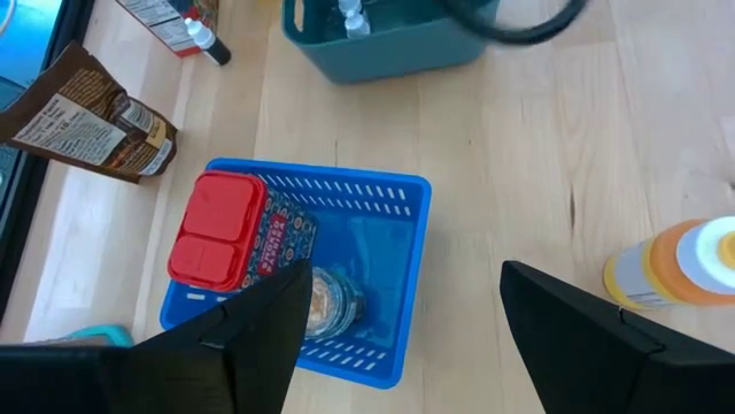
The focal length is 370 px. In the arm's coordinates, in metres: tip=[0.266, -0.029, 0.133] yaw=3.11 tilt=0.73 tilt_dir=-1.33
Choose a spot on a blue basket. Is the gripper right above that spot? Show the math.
Blue basket: pixel (391, 231)
Going straight down, the gripper lands at: (439, 313)
Gap right in the image ≈ -0.030 m
Gap up in the image ≈ 0.056 m
Image right, in the arm's axes = (cos(yaw), sin(yaw)) = (cos(3.11), sin(3.11)) = (-1.000, 0.032)
Image up, in the arm's axes = (-sin(yaw), cos(yaw)) = (-0.032, -1.000)
Move = gap right · image right + gap up · image up = -0.030 · (-1.000, 0.032) + 0.056 · (-0.032, -1.000) = (0.028, -0.057) m
New position = tip + move = (0.266, -0.029) + (0.028, -0.057) = (0.294, -0.086) m
Distance to move = √(0.028² + (-0.057)²) = 0.064 m
Lined up (within 0.02 m)? 0.064 ≥ 0.02, so no
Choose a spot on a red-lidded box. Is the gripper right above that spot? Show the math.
Red-lidded box: pixel (224, 228)
Going straight down, the gripper lands at: (439, 313)
Gap right in the image ≈ -0.107 m
Gap up in the image ≈ 0.041 m
Image right, in the arm's axes = (cos(yaw), sin(yaw)) = (cos(3.11), sin(3.11)) = (-1.000, 0.032)
Image up, in the arm's axes = (-sin(yaw), cos(yaw)) = (-0.032, -1.000)
Move = gap right · image right + gap up · image up = -0.107 · (-1.000, 0.032) + 0.041 · (-0.032, -1.000) = (0.106, -0.044) m
New position = tip + move = (0.266, -0.029) + (0.106, -0.044) = (0.372, -0.073) m
Distance to move = √(0.106² + (-0.044)²) = 0.115 m
Lined up (within 0.02 m)? 0.115 ≥ 0.02, so no
